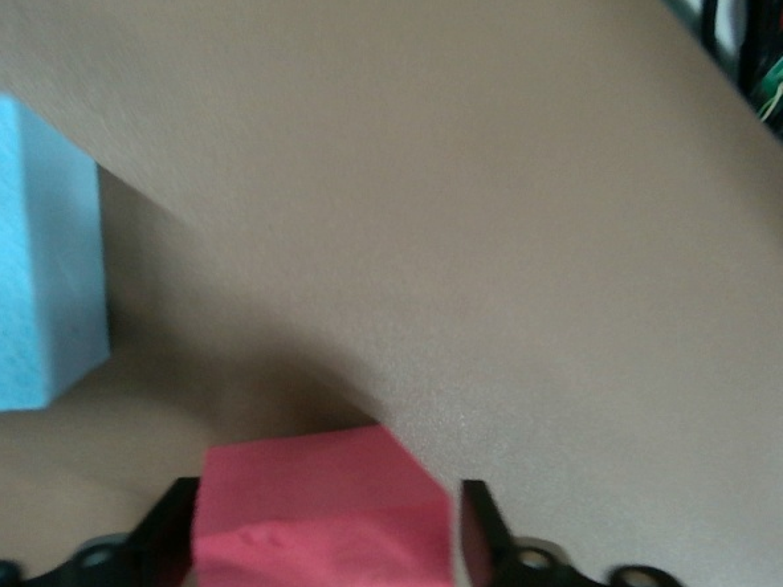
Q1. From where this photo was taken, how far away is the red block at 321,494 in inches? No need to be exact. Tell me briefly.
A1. Approximately 5 inches.

